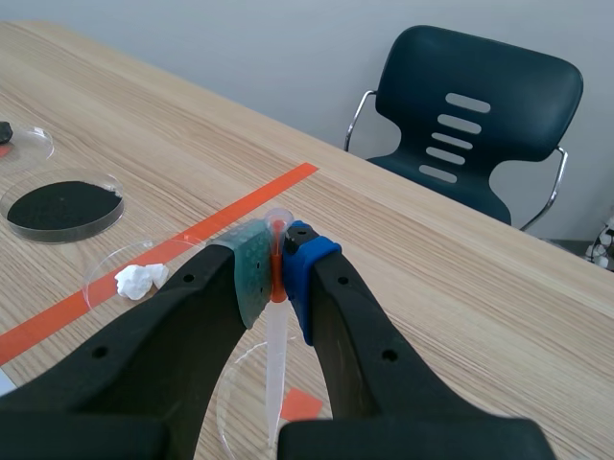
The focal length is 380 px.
Seen from the camera, which is farther off, the point at <440, 360> or the point at <484, 306>? Reply in plain English.
The farther one is the point at <484, 306>.
How far away does the point at <398, 203> sit from the point where this was shot? No need to be exact. Reply in plain English.
The point at <398, 203> sits about 402 mm away.
Not the pixel distance, the real one: how far is the point at <484, 306> from the point at <440, 360>? No need to be exact. Reply in plain English.
They're about 75 mm apart.
Check whether the point at <430, 135> lies at a greater depth than the point at <28, 105>.
yes
Is the point at <130, 334> further away from the camera than the point at <181, 189>?
no
Estimate, in the real 3D scene, the distance from the point at <130, 334> to the point at <430, 135>. No need to be exact. Reply in plain English.
The distance is about 1044 mm.
Q: distance between the point at <28, 105> and the point at <398, 203>? No need to be exact. Reply in plain English.
approx 447 mm
